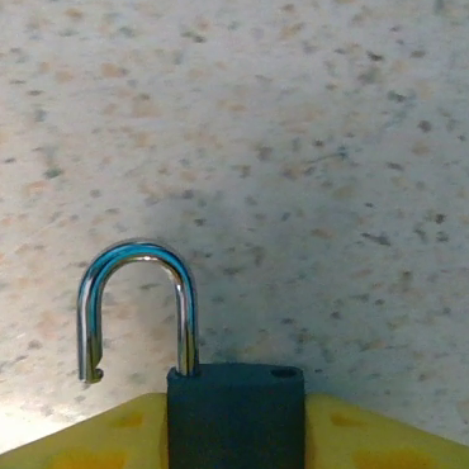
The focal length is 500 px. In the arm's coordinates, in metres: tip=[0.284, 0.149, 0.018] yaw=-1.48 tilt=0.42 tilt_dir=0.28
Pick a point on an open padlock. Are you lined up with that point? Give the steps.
Open padlock: pixel (235, 436)
Spot straight below the gripper: (237, 421)
Gap right in the image ≈ 0.001 m
Gap up in the image ≈ 0.002 m
Image right, in the arm's axes = (cos(yaw), sin(yaw)) = (cos(-1.48), sin(-1.48)) = (0.091, -0.996)
Image up, in the arm's axes = (-sin(yaw), cos(yaw)) = (0.996, 0.091)
Move = gap right × image right + gap up × image up = 0.001 × (0.091, -0.996) + 0.002 × (0.996, 0.091) = (0.002, -0.001) m
Target = tip + move = (0.284, 0.149) + (0.002, -0.001) = (0.286, 0.148) m
Distance to move = √(0.002² + (-0.001)²) = 0.002 m
Lined up (within 0.02 m)? 0.002 < 0.02, so yes
